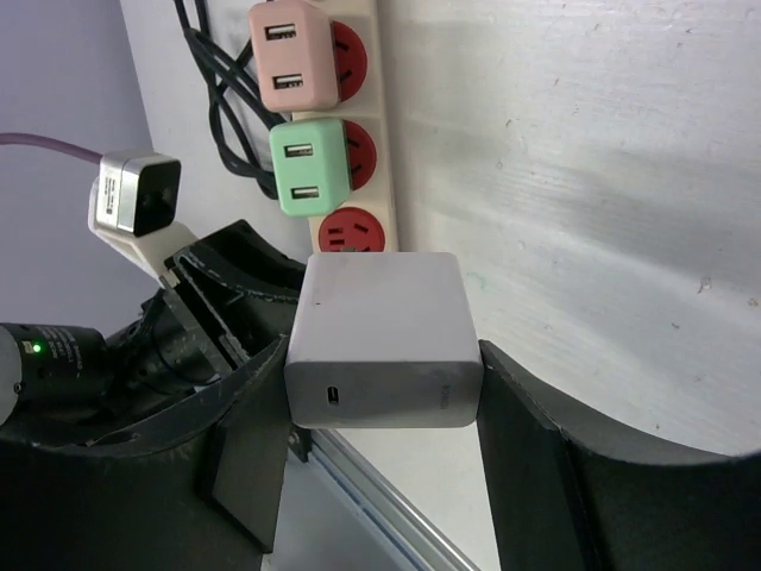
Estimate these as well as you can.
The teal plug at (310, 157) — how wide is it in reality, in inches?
Around 1.4 in, I'd say.

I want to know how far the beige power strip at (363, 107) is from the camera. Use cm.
Looks like 22.4 cm.

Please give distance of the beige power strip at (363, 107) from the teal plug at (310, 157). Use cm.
Estimated: 4.4 cm.

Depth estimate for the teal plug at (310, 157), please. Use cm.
Its depth is about 20.1 cm.

